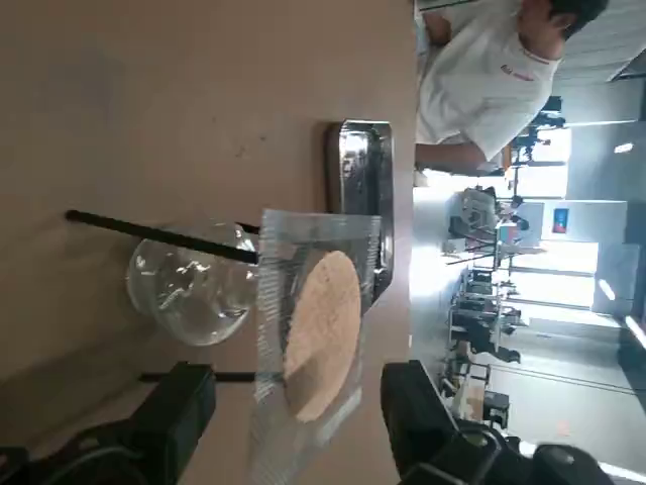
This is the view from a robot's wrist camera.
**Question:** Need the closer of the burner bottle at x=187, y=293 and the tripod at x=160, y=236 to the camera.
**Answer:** tripod

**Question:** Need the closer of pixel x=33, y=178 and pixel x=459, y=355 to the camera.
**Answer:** pixel x=33, y=178

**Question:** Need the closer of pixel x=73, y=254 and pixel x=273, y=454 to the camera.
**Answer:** pixel x=273, y=454

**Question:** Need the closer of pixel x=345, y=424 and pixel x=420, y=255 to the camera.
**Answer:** pixel x=345, y=424

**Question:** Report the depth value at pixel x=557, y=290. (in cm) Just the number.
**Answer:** 613.0

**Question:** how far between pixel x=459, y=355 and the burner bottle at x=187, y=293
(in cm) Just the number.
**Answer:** 621.6

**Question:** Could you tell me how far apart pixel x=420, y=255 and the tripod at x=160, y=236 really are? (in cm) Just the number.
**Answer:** 445.6

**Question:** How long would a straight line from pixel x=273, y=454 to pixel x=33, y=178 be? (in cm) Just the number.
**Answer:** 16.9

